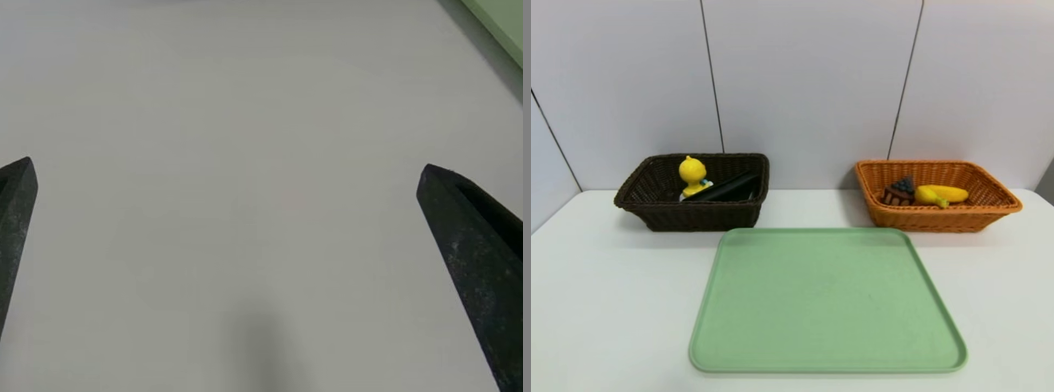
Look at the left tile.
depth of the spot at (x=130, y=107) relative to the spot at (x=92, y=342), how much more
Answer: 4.3 inches
What's the camera's distance to the spot at (x=168, y=299)?
Answer: 8.2 inches
I want to know how far the spot at (x=138, y=268) is from the camera.
Answer: 8.6 inches
Let me know the depth of the spot at (x=373, y=96).
Answer: 11.8 inches
Which is the closer of the two, the spot at (x=93, y=4) or the spot at (x=441, y=157)?
Answer: The spot at (x=441, y=157)
